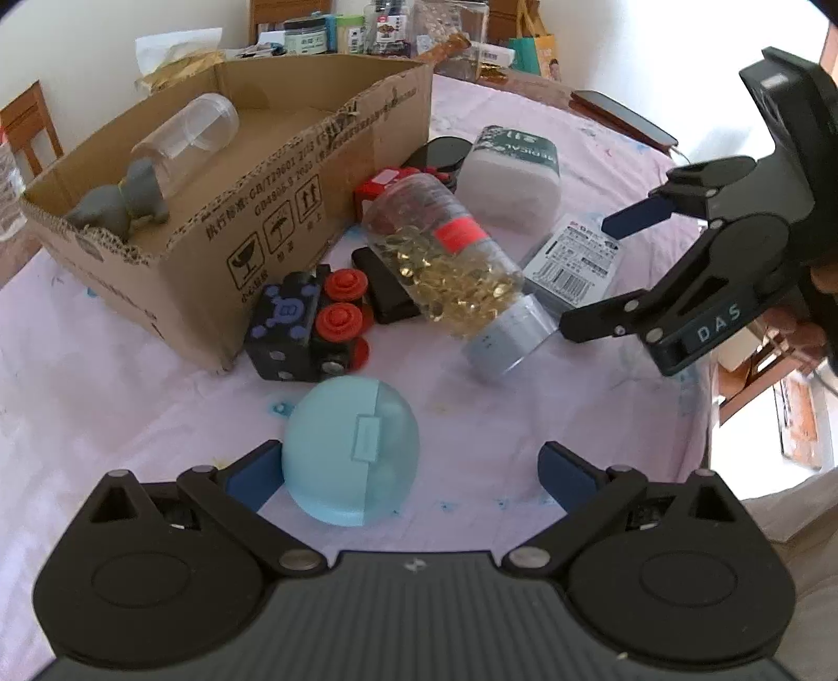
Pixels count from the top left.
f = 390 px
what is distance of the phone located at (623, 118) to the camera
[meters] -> 0.394 m
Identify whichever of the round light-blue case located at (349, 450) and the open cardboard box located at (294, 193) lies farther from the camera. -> The open cardboard box
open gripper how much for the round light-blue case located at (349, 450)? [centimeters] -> 4.7 cm
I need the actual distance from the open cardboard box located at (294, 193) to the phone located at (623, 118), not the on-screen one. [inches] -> 18.4 in
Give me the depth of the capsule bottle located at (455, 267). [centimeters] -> 15.1 cm
